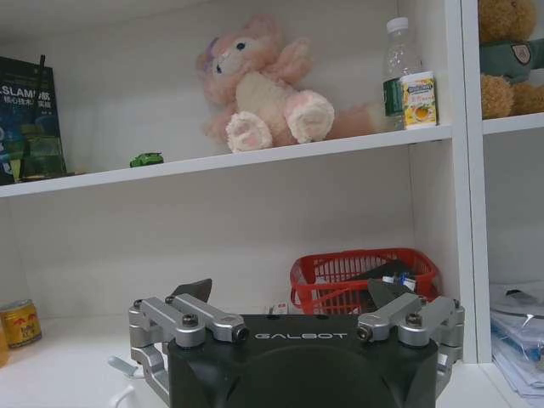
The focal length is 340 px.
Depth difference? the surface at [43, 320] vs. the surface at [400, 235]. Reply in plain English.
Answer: The surface at [43, 320] is 150 mm farther back.
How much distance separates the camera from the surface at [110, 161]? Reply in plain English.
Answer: It's 772 mm away.
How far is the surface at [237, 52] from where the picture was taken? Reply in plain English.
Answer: The camera is 595 mm from the surface at [237, 52].
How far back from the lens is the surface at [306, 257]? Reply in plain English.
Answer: Somewhere near 718 mm.
